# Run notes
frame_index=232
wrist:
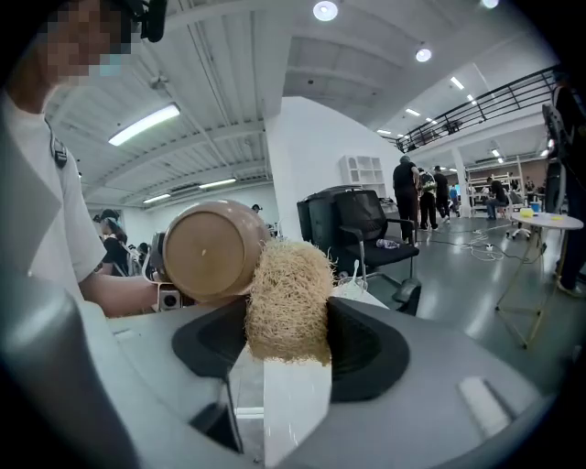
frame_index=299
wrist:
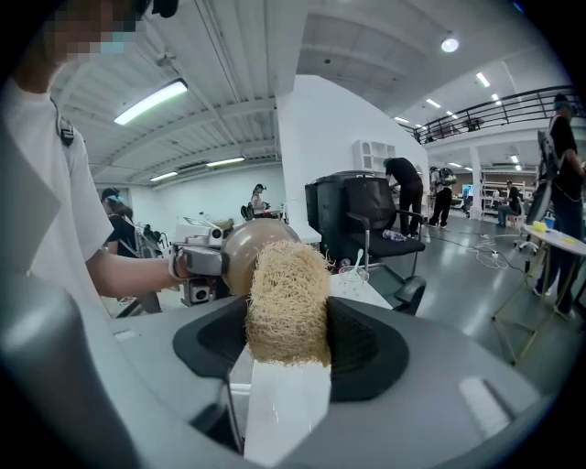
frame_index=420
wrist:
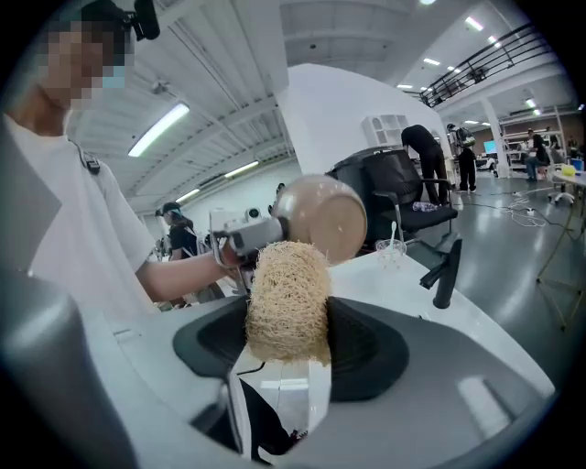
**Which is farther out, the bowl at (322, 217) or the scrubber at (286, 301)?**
The bowl

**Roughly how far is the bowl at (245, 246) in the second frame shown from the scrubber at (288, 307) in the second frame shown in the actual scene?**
0.07 m

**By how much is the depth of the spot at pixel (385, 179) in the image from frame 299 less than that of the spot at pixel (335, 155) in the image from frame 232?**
1.51 m

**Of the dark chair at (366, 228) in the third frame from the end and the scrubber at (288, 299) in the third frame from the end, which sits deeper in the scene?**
The dark chair

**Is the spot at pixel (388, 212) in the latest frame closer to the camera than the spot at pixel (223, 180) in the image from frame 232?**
Yes

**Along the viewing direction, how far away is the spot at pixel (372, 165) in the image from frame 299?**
2.46 m

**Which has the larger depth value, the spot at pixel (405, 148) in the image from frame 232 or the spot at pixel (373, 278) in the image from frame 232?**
The spot at pixel (405, 148) in the image from frame 232

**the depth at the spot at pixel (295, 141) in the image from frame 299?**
1.67 m

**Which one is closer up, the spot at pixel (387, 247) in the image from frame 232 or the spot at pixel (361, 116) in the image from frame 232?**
The spot at pixel (387, 247) in the image from frame 232

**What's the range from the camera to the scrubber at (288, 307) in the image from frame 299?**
0.08 m

